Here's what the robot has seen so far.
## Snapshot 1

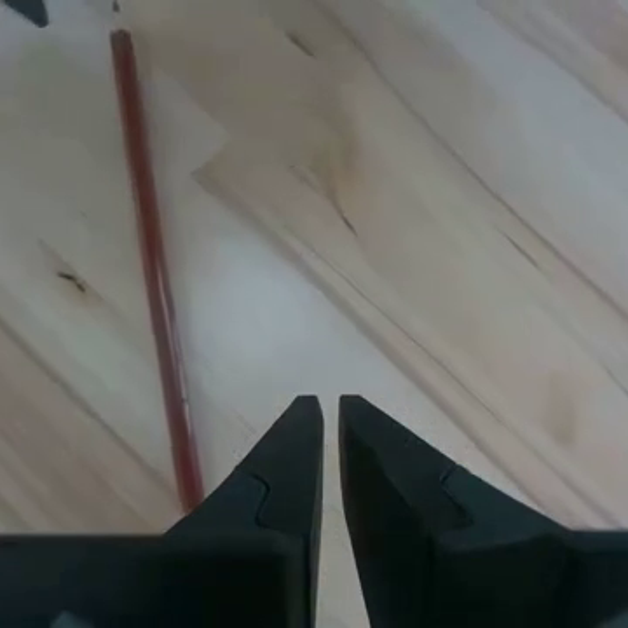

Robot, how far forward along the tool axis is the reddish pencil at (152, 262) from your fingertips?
approx. 8.2 cm
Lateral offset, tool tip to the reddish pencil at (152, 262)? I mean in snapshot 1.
4.9 cm to the left
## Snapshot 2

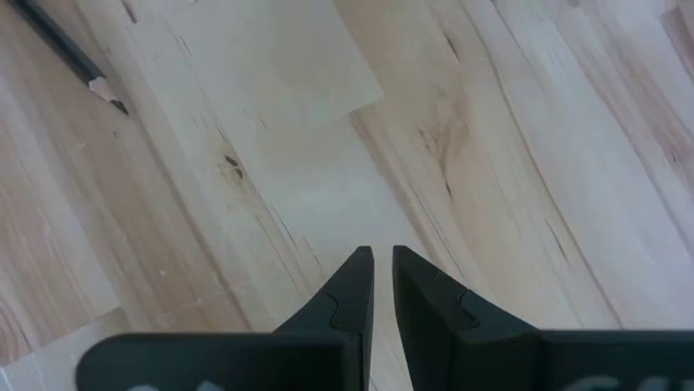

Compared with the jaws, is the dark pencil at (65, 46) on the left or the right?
left
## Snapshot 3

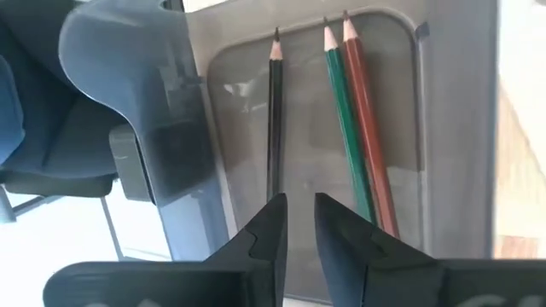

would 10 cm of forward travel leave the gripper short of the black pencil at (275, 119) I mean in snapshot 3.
nope
